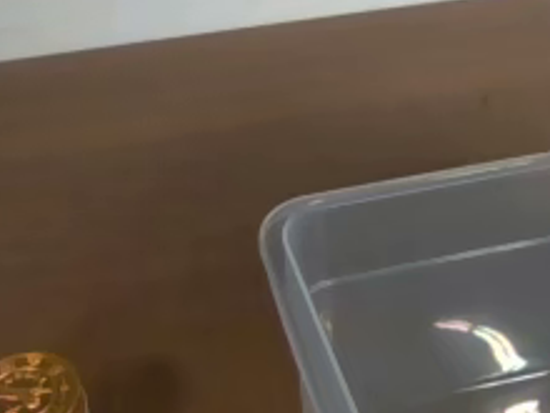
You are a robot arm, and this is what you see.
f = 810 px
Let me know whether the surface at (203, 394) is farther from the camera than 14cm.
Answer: yes
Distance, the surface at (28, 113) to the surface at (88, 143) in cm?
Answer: 6.3
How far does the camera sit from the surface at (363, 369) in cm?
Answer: 29.9
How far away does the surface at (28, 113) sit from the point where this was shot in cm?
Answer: 52.4
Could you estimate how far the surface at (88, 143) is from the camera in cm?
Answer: 49.0
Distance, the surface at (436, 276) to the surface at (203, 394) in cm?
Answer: 10.6
